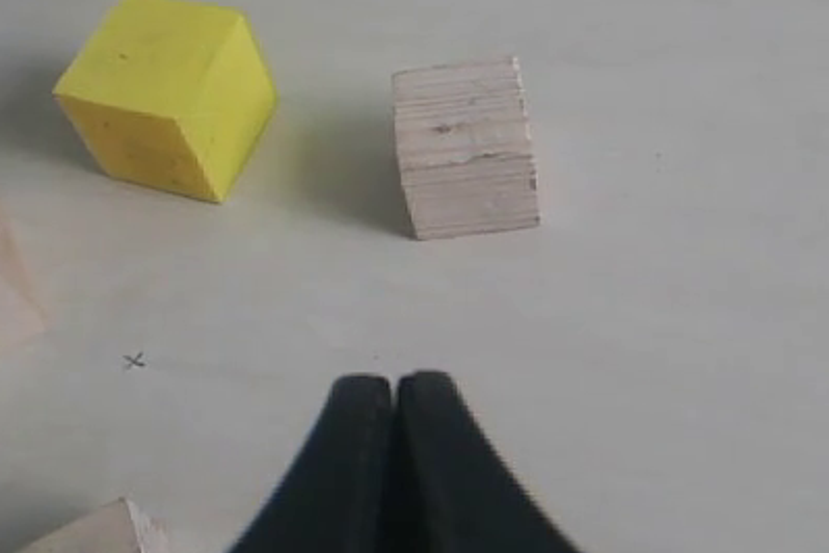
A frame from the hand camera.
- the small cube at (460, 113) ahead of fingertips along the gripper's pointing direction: 26.7 cm
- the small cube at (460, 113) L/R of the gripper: right
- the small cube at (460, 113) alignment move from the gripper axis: right 3.1 cm, down 4.3 cm
